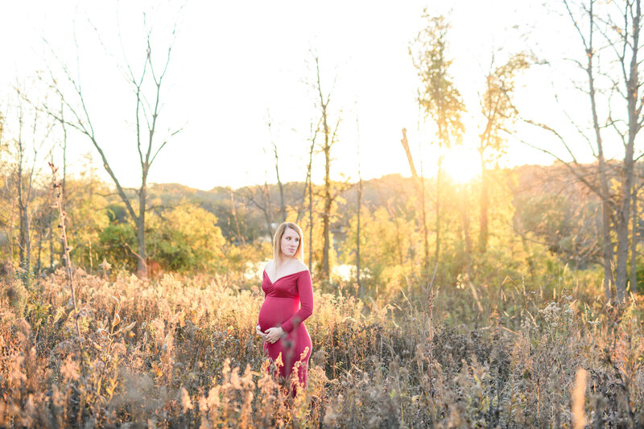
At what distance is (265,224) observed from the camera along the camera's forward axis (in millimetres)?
34438

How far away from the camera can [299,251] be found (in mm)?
3682

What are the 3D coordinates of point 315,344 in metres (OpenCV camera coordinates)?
(-0.08, 1.57, 5.07)

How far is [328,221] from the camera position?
1479 cm

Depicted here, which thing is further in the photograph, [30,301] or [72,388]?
[30,301]

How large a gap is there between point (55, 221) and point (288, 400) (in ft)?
58.4

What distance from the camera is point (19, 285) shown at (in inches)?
208

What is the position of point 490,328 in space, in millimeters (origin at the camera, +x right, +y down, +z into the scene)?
(2262, 1533, 5625)

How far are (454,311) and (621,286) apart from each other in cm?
300

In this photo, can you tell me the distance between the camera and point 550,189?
8578 millimetres

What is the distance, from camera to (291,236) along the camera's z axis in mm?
3506

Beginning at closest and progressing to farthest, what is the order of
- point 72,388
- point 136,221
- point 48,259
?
point 72,388 → point 136,221 → point 48,259

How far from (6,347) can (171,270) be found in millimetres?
17033

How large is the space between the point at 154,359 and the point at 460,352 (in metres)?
3.37

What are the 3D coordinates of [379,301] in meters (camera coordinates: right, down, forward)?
(0.97, 1.46, 7.04)

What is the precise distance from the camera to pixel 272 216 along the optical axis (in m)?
17.5

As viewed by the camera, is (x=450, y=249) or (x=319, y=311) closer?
(x=319, y=311)

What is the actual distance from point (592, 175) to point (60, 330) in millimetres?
9289

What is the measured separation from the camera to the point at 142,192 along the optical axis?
11.3 metres

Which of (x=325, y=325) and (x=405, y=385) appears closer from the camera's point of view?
(x=405, y=385)

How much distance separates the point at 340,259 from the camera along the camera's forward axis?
79.3 ft

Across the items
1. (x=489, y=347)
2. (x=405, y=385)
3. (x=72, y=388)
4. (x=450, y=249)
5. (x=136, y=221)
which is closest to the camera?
(x=72, y=388)

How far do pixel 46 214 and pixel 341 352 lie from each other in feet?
43.0
